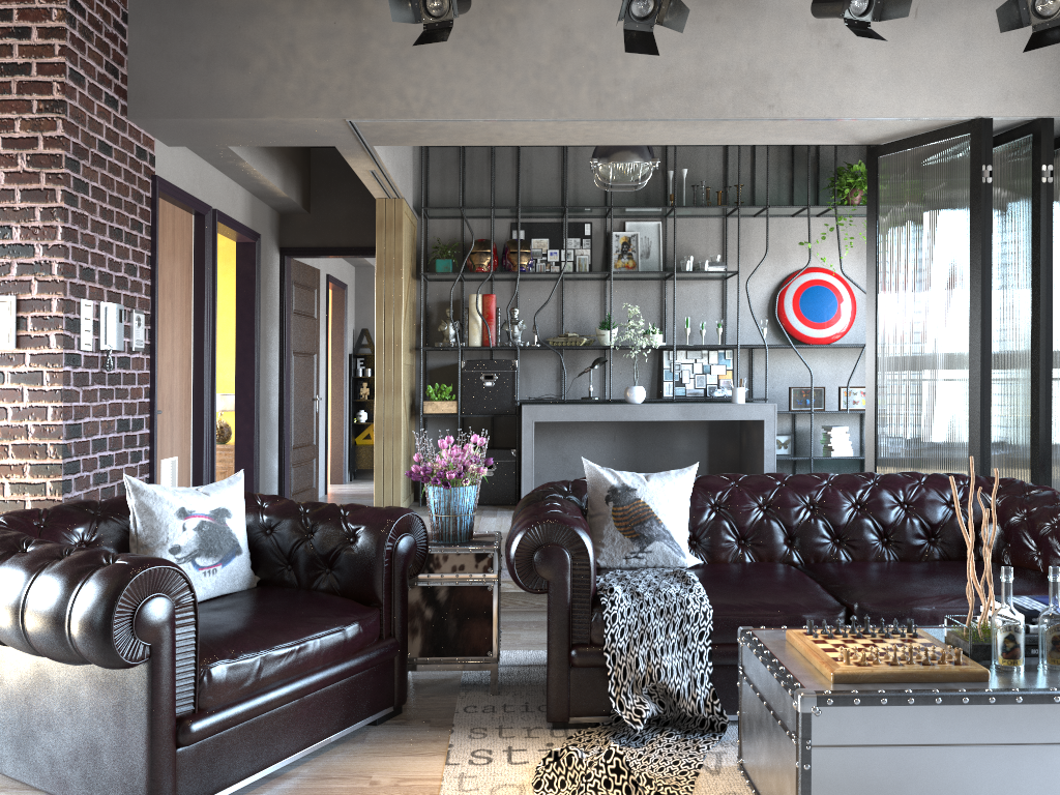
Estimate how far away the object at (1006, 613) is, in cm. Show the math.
Edges: (1008, 566), (1008, 670)
True span ~ 29.1 cm
Apparent span = 670 - 566 = 104 px
Focal length ~ 920 px
Distance = focal length * true span / apparent span = 920 * 29.1 / 104 = 257.4 cm
